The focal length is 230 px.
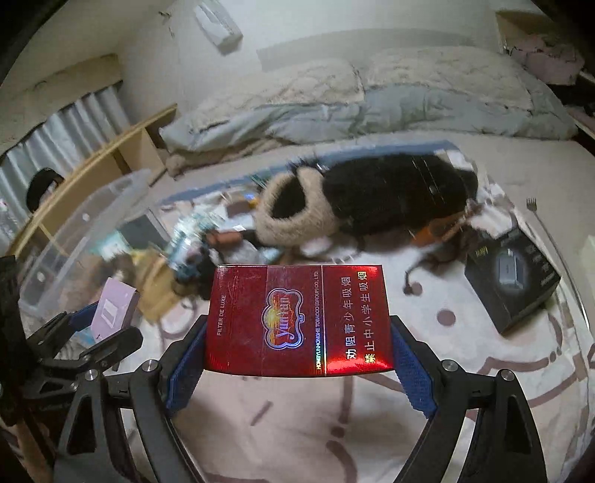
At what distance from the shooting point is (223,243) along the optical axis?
295mm

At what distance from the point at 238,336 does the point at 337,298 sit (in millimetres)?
49

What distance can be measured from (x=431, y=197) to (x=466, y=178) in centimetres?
9.0

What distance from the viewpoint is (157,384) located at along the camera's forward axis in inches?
2.34

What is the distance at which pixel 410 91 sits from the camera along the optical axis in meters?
0.57

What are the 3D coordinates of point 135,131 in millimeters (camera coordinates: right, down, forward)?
(-757, -532, 798)

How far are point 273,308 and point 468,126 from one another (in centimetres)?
80.9

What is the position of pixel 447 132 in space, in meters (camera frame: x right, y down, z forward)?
(0.463, -0.349, 0.549)

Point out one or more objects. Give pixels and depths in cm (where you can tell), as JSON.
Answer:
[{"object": "fluffy beige slipper", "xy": [296, 219], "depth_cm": 30.8}, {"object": "clear plastic bin", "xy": [74, 238]}, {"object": "purple packet", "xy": [113, 309], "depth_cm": 12.3}, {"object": "red cigarette box", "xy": [298, 320], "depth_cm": 10.1}, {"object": "black box", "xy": [511, 279]}]

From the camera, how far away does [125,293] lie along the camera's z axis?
0.425 feet

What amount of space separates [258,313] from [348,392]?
0.16 metres

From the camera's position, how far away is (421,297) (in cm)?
24.1

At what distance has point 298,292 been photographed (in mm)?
108

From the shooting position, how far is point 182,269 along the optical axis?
0.34m

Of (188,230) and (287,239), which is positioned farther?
(188,230)

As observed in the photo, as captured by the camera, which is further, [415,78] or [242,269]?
[415,78]

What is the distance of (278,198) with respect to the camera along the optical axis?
337mm

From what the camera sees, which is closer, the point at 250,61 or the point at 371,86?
the point at 371,86
